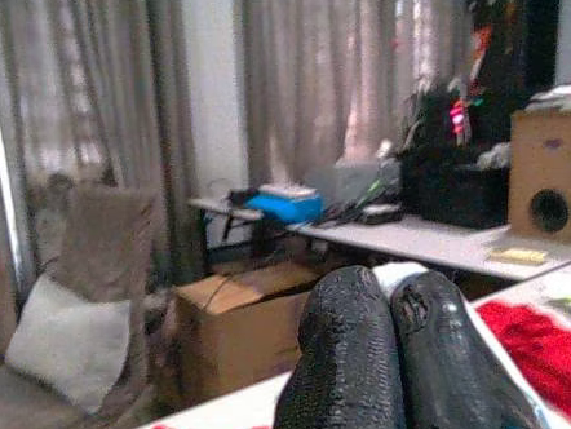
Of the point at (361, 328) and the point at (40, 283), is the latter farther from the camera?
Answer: yes
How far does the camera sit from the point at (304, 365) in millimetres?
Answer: 72
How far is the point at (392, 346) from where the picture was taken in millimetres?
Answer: 72
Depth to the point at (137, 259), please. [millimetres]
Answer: 1244
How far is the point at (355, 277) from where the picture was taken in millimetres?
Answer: 92
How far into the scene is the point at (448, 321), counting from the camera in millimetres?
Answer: 74
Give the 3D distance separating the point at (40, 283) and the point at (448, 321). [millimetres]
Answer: 1426
